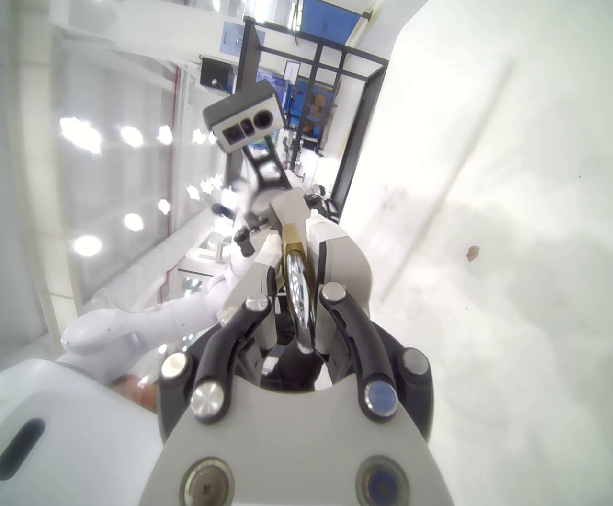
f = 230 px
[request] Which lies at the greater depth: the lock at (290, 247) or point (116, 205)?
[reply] Point (116, 205).
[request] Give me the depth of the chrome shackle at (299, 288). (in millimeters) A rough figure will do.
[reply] 103mm.
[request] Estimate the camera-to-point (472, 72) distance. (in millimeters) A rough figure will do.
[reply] 229mm.
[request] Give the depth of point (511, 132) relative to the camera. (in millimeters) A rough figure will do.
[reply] 176mm.
